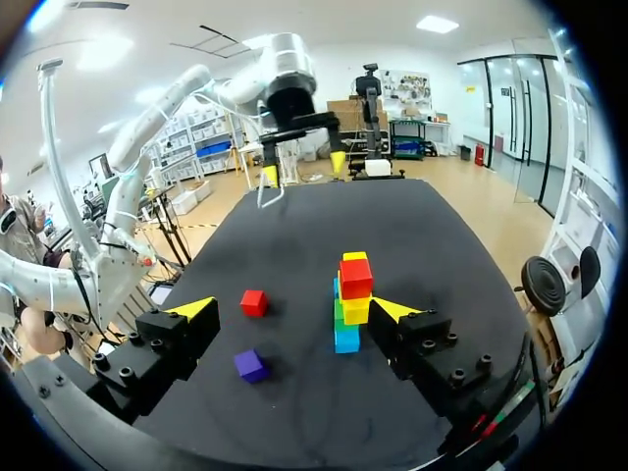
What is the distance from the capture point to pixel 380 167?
2340 millimetres

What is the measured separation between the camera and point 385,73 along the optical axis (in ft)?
10.267

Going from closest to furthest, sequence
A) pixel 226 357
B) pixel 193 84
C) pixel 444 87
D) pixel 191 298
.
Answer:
pixel 226 357 < pixel 191 298 < pixel 193 84 < pixel 444 87

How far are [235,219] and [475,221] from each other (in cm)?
221.7

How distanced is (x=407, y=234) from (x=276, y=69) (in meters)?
0.433

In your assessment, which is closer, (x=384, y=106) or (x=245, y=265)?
(x=245, y=265)

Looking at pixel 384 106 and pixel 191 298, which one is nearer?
pixel 191 298

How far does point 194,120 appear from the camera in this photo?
390.8 centimetres

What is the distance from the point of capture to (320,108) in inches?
147.74

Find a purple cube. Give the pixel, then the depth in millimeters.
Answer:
(250, 366), 200 millimeters

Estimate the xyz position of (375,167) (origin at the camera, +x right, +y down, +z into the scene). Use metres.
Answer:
(0.915, -0.745, 2.354)

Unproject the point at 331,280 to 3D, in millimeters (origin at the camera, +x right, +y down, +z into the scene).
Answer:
(53, 90, 347)

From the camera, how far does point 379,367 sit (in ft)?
0.657

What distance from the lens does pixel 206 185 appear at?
128.69 inches

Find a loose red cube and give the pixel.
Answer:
[253,303]

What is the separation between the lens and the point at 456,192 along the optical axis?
2.122m

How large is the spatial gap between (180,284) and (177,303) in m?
0.059

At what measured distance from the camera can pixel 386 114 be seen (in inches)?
120.57

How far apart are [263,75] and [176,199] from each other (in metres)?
3.109
